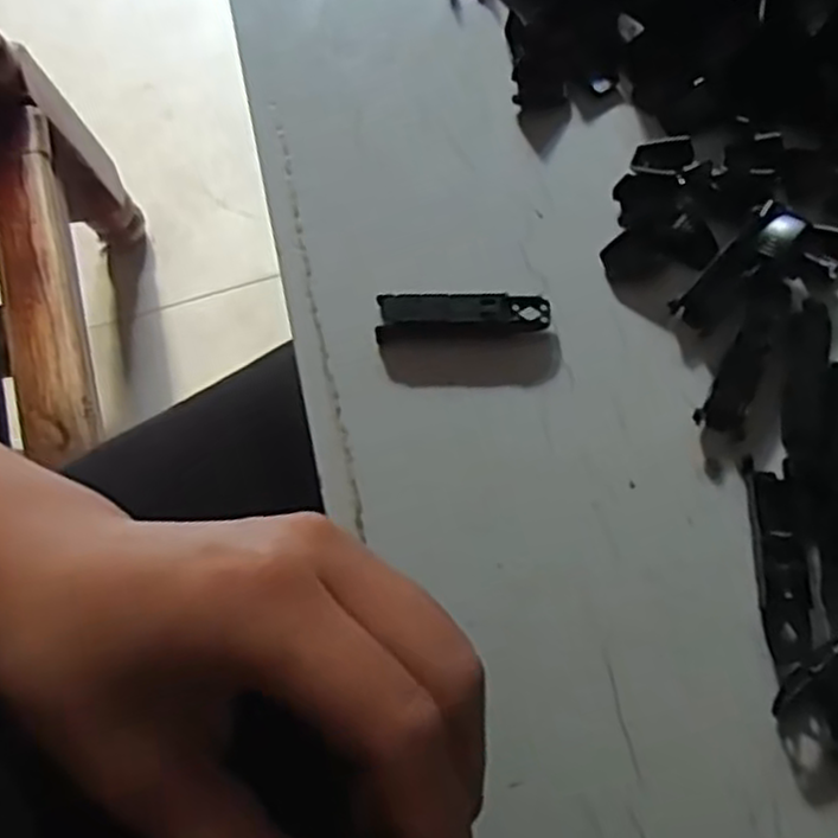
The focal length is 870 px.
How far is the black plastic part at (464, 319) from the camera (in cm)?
32.8
